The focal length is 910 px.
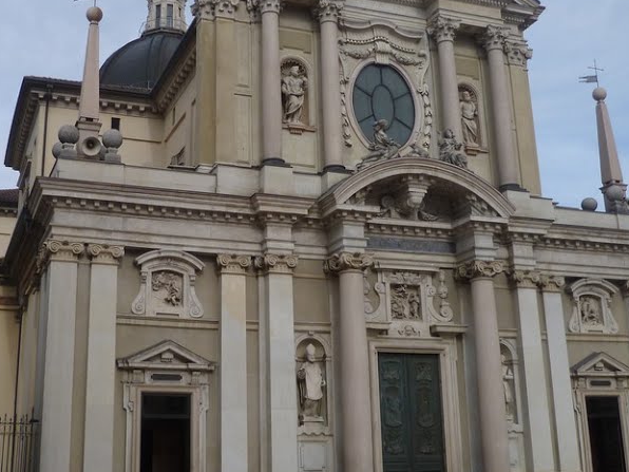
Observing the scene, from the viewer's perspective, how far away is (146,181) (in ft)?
72.7

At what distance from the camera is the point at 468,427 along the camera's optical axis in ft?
80.1

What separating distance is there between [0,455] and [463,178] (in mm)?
16495

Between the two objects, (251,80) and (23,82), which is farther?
(23,82)

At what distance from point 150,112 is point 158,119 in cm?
39

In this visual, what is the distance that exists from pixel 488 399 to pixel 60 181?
39.9 ft

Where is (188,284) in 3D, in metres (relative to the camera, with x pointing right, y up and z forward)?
(-3.10, -1.19, 22.21)

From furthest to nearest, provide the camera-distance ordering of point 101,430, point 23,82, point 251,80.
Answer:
point 23,82
point 251,80
point 101,430

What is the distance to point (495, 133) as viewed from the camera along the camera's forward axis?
88.9ft

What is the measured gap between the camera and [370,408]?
23176 mm

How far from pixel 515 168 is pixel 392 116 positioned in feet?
12.8

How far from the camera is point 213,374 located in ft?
72.2

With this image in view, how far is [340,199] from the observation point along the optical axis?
22884 millimetres

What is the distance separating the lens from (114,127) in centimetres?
3098

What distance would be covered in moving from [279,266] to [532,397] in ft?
26.2

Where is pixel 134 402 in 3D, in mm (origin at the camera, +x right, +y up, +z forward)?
(-4170, -3857, 21017)

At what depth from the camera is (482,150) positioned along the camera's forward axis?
27.2 meters

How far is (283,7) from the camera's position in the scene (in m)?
25.3

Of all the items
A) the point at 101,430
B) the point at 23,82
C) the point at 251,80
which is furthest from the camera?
the point at 23,82

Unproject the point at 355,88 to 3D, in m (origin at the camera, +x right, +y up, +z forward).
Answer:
(1.16, 4.24, 25.95)

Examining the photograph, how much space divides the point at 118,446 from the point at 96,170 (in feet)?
21.2

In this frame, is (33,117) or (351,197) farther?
(33,117)

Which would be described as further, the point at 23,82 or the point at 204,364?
the point at 23,82
